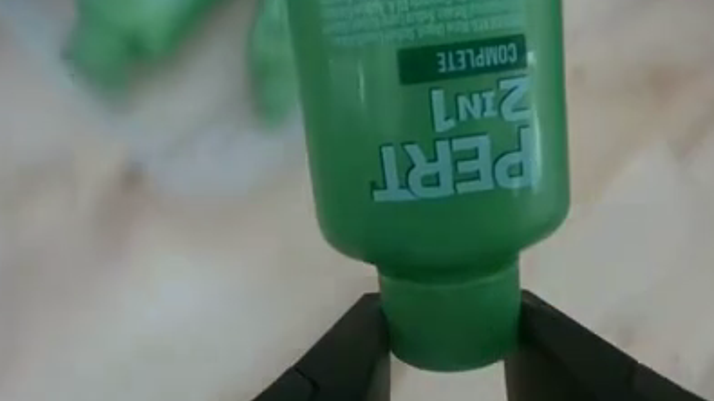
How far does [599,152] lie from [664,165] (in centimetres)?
3.6

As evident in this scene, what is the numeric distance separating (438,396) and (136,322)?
119mm

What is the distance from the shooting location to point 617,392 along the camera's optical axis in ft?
0.211

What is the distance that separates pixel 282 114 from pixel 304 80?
0.172 meters

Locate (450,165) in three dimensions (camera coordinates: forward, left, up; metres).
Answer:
(0.077, -0.012, 0.005)

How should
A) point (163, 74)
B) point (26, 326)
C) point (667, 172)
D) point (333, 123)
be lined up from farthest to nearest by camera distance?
point (667, 172), point (163, 74), point (26, 326), point (333, 123)

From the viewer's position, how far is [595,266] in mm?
259

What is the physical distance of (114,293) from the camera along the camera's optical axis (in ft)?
0.727

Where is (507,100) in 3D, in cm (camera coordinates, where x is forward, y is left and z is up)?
(7.5, -2.0, 1.3)

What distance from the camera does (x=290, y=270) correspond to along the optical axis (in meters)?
0.235

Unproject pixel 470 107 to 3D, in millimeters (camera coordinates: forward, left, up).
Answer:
(75, -15, 12)

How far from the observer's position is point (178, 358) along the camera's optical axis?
0.721 ft

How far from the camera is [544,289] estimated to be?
0.825ft

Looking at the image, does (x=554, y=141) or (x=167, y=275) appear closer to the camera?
(x=554, y=141)

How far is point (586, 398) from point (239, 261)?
182 mm

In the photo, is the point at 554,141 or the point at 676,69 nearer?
the point at 554,141

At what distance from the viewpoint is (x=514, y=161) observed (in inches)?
3.04

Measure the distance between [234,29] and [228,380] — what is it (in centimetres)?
14.5

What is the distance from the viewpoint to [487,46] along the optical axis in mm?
73

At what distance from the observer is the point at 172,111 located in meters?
0.243

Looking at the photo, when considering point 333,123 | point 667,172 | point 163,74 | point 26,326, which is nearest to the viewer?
point 333,123

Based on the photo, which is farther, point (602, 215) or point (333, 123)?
point (602, 215)

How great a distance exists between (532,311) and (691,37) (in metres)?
0.281
